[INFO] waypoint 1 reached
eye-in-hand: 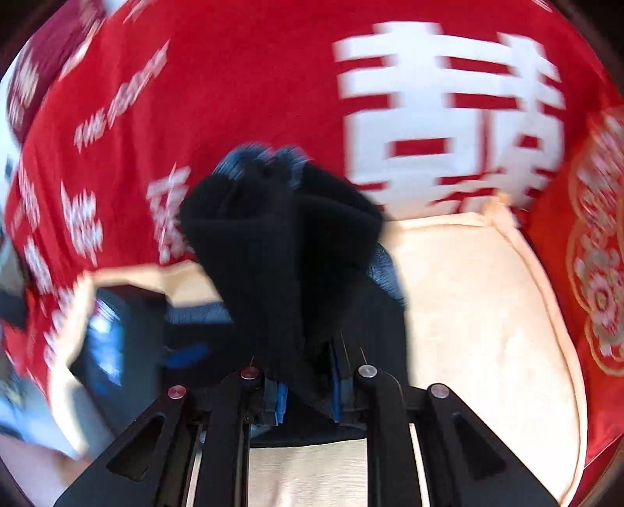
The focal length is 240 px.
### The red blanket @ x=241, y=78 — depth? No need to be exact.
8 inches

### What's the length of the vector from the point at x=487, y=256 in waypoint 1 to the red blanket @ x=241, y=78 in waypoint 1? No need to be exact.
15 inches

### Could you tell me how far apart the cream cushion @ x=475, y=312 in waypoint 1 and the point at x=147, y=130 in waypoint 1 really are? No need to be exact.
19 inches

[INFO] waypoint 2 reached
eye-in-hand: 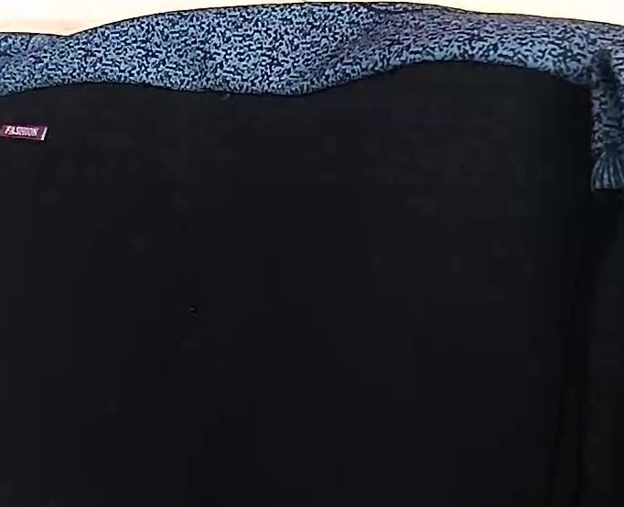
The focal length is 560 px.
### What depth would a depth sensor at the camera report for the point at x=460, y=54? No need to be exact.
6 inches

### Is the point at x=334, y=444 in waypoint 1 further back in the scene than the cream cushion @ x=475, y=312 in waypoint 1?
no

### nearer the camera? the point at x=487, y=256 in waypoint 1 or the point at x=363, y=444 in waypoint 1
the point at x=363, y=444 in waypoint 1

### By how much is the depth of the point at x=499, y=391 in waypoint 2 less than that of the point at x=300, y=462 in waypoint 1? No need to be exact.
3 inches

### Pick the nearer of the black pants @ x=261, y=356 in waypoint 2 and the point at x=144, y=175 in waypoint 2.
the black pants @ x=261, y=356 in waypoint 2

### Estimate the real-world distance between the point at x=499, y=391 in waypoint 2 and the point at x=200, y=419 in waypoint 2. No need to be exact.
3 inches

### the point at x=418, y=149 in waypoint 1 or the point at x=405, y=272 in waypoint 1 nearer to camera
the point at x=418, y=149 in waypoint 1

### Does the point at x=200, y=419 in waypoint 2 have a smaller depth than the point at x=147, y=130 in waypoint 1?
yes

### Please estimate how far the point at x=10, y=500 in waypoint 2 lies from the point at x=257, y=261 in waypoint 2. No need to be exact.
5 inches

